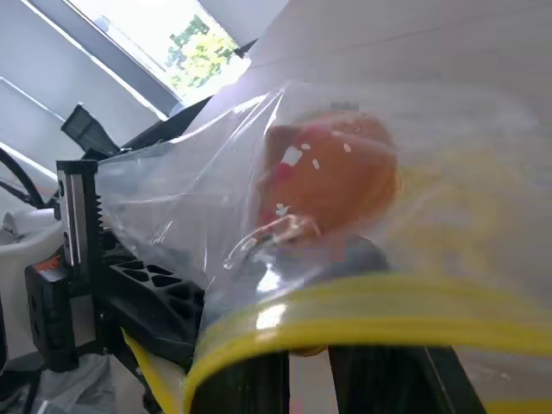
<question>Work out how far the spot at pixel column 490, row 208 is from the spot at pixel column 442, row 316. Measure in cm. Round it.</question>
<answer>About 11 centimetres.</answer>
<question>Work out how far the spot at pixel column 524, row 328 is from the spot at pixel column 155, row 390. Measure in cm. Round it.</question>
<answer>About 8 centimetres.</answer>
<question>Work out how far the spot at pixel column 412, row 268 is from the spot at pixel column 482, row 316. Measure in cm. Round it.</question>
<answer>About 8 centimetres.</answer>
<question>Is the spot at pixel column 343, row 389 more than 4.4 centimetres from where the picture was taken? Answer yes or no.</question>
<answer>Yes.</answer>
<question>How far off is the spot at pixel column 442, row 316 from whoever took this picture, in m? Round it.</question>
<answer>About 0.06 metres.</answer>
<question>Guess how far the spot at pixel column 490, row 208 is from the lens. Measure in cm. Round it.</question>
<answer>About 14 centimetres.</answer>
